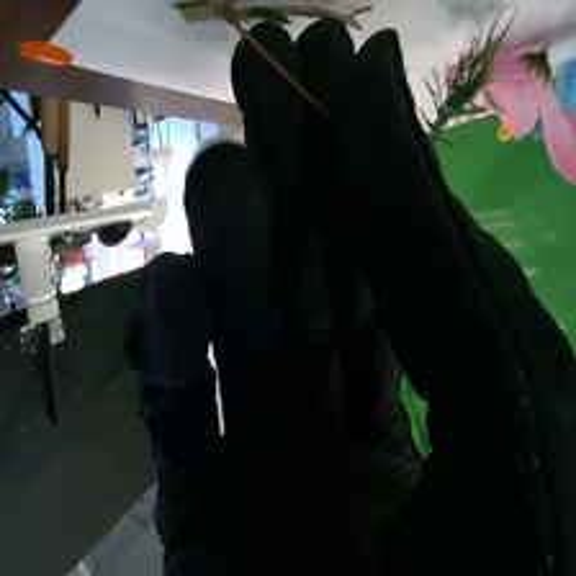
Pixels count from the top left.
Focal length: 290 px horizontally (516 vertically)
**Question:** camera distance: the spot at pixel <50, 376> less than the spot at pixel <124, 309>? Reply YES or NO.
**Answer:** YES.

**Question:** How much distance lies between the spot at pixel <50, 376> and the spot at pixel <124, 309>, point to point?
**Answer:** Approx. 0.17 meters.

